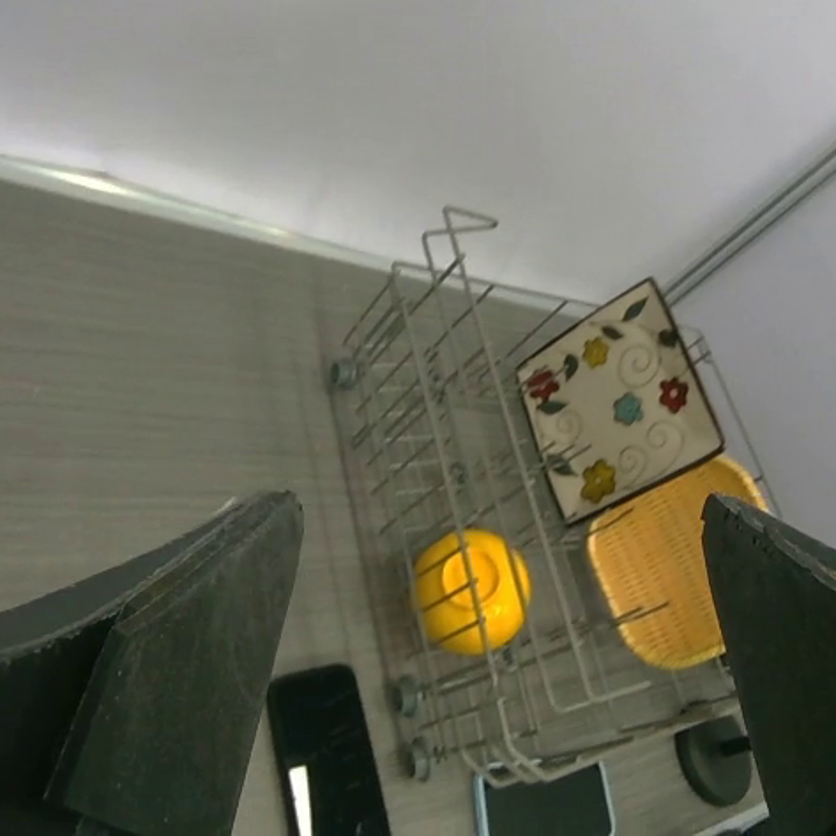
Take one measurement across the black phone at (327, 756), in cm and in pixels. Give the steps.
True size ≈ 7.6 cm
Opposite edges: (278, 765), (372, 748)
Size in pixels = √((372 - 278)² + (765 - 748)²) = 96 px
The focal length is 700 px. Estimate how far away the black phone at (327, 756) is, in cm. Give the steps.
Distance = focal length · true size / size in pixels = 700 · 7.6 / 96 = 55.4 cm
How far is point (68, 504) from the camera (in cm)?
53.6
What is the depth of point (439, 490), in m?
0.758
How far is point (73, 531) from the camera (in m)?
0.529
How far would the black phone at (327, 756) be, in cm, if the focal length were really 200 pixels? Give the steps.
Distance = focal length · true size / size in pixels = 200 · 7.6 / 96 = 15.8 cm
